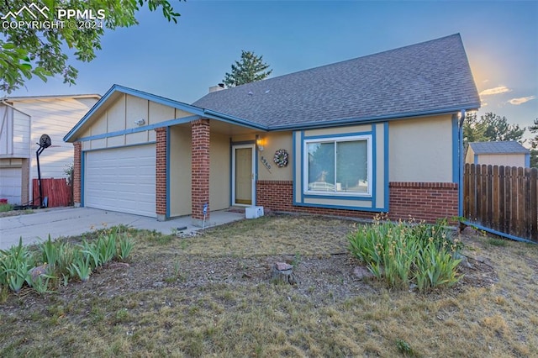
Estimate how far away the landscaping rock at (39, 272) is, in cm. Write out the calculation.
Endpoints: (28, 274), (48, 266)
Actual size ≈ 26.9 cm
Size in the image = sqrt((48 - 28)^2 + (274 - 266)^2) = 22 px
Focal length ≈ 260 px
Distance from the camera = focal length * actual size / size in the image = 260 * 26.9 / 22 = 317.9 cm
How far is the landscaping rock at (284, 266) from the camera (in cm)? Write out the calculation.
Endpoints: (274, 266), (293, 266)
Actual size ≈ 24.7 cm
Size in the image = 293 - 274 = 19 px
Distance from the camera = focal length * actual size / size in the image = 260 * 24.7 / 19 = 338.0 cm
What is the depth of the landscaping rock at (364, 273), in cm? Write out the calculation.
Endpoints: (353, 273), (372, 273)
Actual size ≈ 25.9 cm
Size in the image = 372 - 353 = 19 px
Distance from the camera = focal length * actual size / size in the image = 260 * 25.9 / 19 = 354.4 cm
